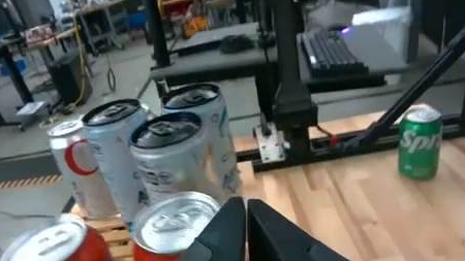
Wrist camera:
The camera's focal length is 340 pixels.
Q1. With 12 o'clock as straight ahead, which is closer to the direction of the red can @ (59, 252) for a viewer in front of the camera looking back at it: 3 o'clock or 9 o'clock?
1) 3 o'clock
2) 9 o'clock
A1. 1

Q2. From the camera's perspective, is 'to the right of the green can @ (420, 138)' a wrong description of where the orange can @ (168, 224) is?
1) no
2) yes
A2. 2

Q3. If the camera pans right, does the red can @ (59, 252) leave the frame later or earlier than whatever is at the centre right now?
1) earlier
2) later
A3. 1

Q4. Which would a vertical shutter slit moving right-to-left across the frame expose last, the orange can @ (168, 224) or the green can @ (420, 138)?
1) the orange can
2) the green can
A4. 1

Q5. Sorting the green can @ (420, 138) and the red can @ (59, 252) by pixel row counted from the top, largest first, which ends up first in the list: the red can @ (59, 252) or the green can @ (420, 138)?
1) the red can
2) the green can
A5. 1

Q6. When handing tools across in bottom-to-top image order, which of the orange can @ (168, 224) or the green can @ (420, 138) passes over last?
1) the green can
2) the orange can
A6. 1

